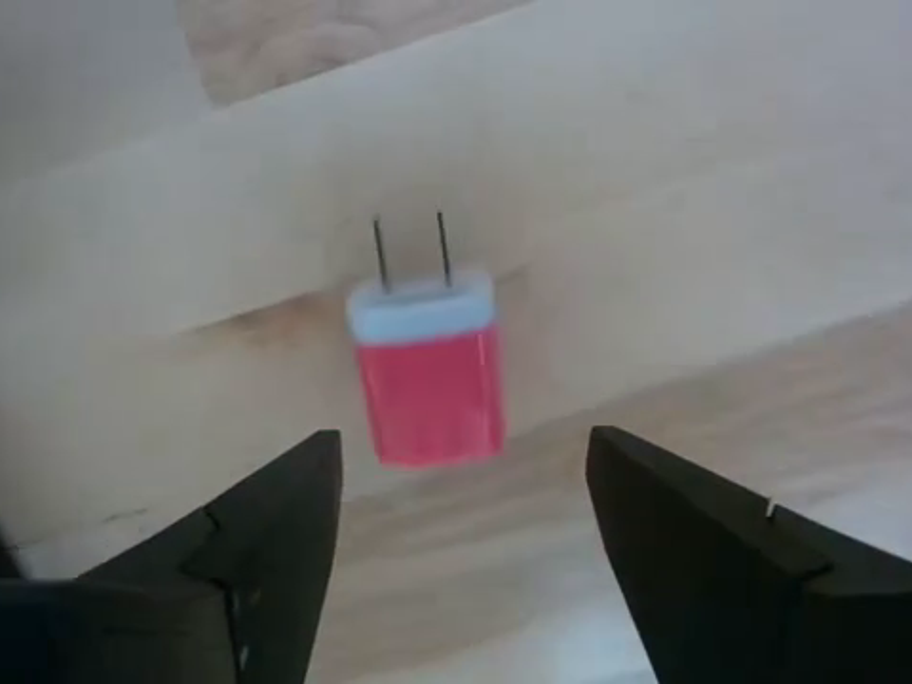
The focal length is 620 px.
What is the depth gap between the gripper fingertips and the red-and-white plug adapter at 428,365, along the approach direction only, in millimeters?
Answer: Roughly 17 mm ahead of the tips.
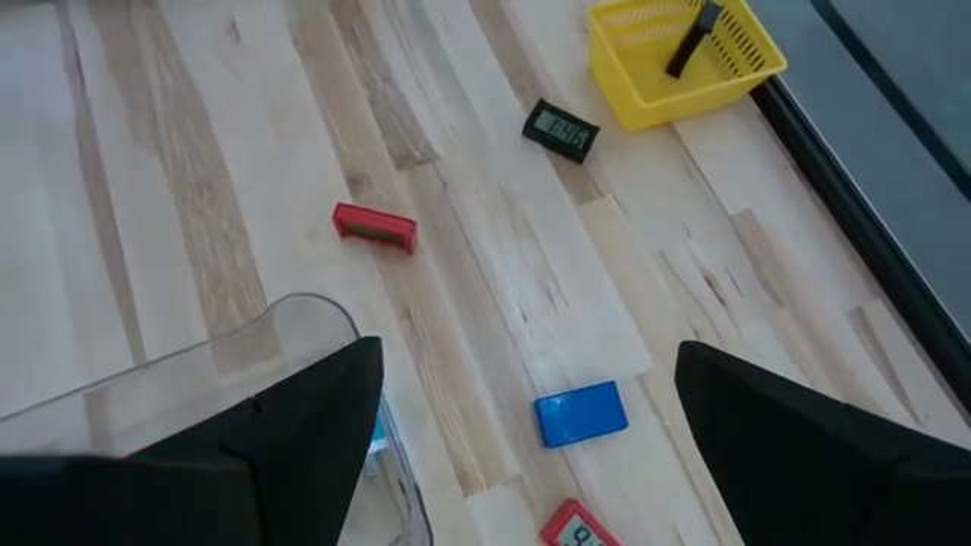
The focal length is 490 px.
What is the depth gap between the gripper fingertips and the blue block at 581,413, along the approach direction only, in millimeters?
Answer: Roughly 204 mm ahead of the tips.
